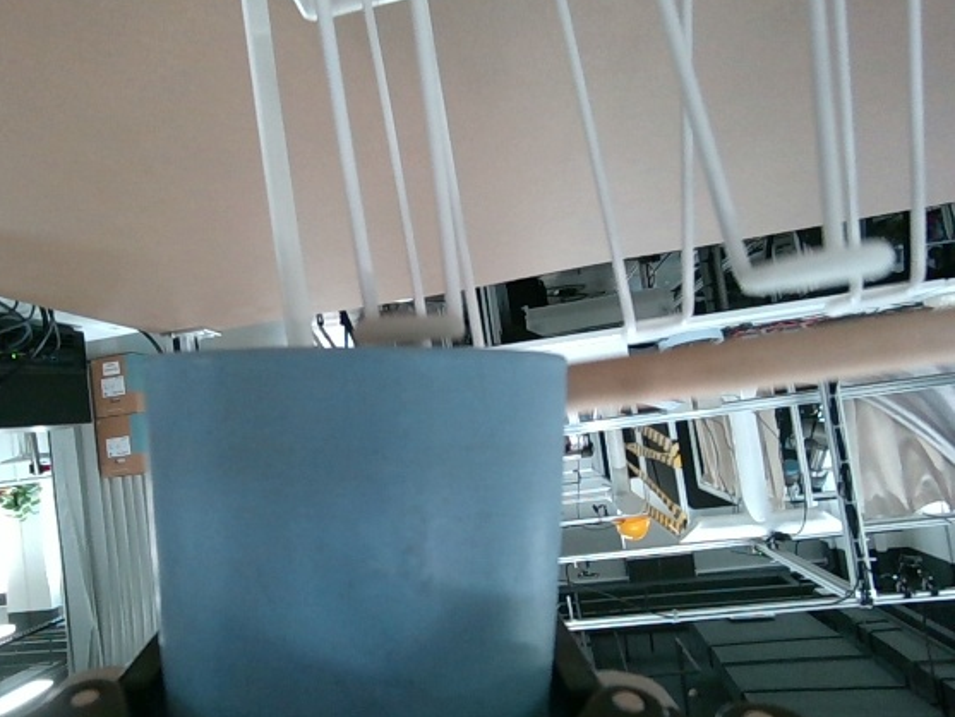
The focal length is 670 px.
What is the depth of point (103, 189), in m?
0.411
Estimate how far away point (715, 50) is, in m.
0.342
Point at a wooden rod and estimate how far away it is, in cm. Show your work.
Position in the image: (767, 355)
Endpoints: (758, 336), (765, 386)
Apparent size = √((765 − 758)² + (386 − 336)²) = 50 px
Physical size ≈ 1.2 cm
Depth = focal length × physical size / apparent size = 670 × 1.2 / 50 = 16.1 cm
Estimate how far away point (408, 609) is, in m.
0.088
